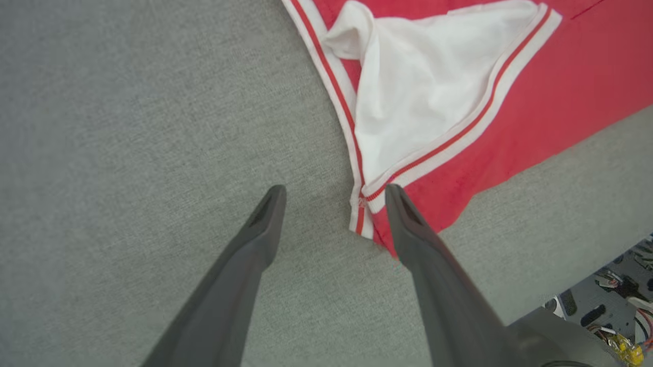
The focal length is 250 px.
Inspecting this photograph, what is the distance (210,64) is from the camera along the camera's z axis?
14.5 cm

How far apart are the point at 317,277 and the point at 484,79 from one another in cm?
16.1

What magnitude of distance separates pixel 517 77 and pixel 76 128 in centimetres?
27.2

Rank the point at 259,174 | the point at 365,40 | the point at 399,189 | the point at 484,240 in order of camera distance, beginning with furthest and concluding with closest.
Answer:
the point at 484,240 > the point at 259,174 > the point at 365,40 > the point at 399,189

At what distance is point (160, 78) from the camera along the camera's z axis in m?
0.144

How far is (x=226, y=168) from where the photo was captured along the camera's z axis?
0.150 metres

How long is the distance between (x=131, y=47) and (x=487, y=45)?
0.687ft

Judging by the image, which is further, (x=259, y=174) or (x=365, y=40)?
(x=259, y=174)

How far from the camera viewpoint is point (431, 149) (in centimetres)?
15.1

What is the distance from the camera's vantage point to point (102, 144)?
14.4 cm

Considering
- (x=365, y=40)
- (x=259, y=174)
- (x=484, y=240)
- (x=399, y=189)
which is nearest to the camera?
(x=399, y=189)

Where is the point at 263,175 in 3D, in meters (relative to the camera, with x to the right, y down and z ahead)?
(-0.038, 0.000, 0.152)

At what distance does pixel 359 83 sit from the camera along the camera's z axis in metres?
0.140

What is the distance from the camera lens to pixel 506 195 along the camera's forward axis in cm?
17.0

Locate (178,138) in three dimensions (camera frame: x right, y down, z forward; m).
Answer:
(-0.087, -0.022, 0.146)

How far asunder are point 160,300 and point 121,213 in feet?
0.197

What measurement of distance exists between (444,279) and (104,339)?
213 mm

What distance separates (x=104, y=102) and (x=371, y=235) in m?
0.179

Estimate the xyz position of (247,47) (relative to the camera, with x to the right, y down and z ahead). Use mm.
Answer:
(-46, -76, 146)

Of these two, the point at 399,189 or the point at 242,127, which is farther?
the point at 242,127

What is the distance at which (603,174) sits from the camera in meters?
0.179

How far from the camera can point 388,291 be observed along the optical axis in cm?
17.1

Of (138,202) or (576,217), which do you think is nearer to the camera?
(138,202)
